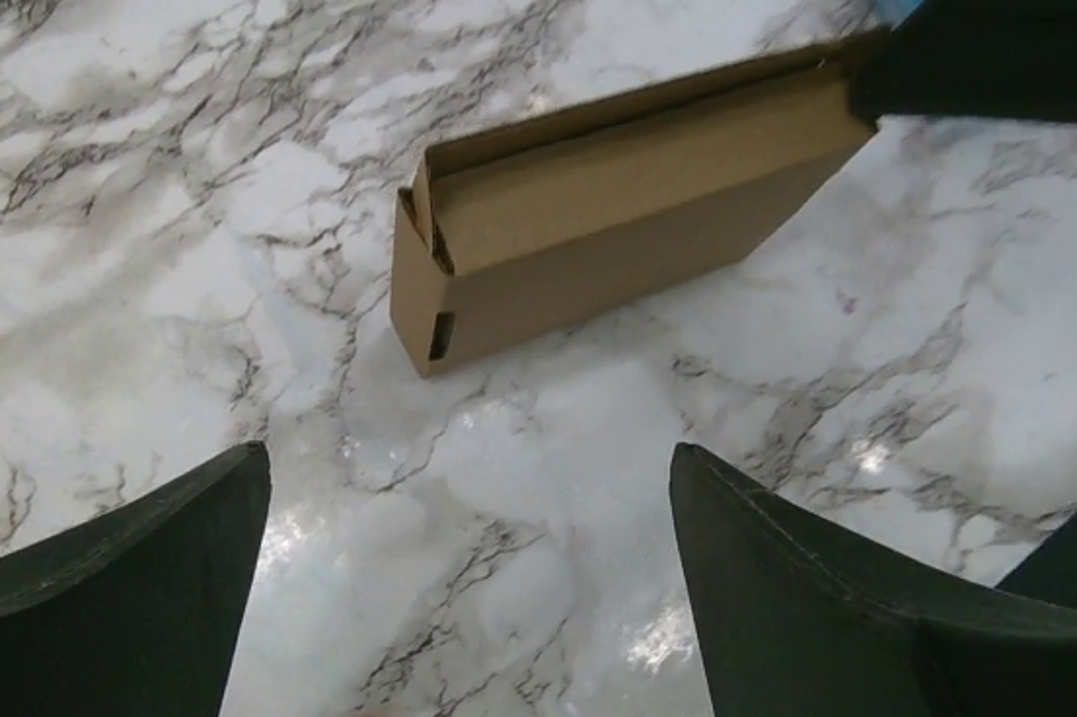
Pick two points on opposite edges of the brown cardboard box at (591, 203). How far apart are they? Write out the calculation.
Real span ≈ 13.0 cm
Edges: (392, 275), (847, 111)
Span in pixels = √((847 − 392)² + (275 − 111)²) = 484 px
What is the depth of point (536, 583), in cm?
24.6
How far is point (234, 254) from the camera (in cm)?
26.4
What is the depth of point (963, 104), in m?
0.181
